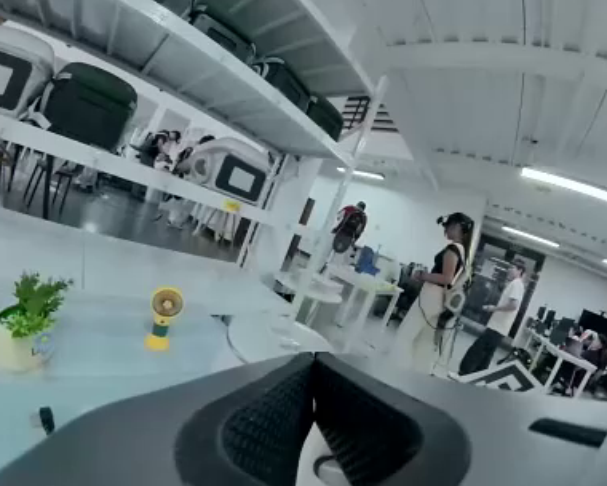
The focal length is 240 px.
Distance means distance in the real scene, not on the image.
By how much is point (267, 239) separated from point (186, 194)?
3.241ft

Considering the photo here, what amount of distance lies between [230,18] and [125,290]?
3.339 feet

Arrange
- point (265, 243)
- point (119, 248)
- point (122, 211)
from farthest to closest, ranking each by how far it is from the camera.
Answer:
point (122, 211) > point (265, 243) > point (119, 248)

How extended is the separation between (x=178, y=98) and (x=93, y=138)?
24.28 inches

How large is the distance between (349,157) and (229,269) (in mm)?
969

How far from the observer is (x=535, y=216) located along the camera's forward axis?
3.636m

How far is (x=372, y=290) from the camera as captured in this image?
2.085 meters

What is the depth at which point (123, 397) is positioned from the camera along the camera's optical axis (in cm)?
33.8

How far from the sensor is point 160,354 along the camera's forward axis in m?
0.498

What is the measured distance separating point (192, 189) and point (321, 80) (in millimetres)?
1076

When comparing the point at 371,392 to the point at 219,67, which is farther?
the point at 219,67

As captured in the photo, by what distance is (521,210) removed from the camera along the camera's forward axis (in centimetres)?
375.7

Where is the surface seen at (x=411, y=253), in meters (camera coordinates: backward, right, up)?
(-4.521, 2.134, -0.220)

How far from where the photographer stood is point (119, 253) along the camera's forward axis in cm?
90.5

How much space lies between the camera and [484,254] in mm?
5118

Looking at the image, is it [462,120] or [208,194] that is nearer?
[208,194]

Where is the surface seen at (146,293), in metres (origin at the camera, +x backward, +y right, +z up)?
(-0.727, -0.528, -0.173)

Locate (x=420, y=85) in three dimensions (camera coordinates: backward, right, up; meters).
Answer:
(-2.179, 1.289, 1.729)

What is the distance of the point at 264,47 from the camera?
1.092 metres

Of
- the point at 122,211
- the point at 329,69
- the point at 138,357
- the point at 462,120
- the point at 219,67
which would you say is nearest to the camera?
the point at 138,357

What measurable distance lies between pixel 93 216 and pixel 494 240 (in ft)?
25.351

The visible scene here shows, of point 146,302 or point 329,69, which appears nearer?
point 146,302

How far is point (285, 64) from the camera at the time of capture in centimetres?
85.0
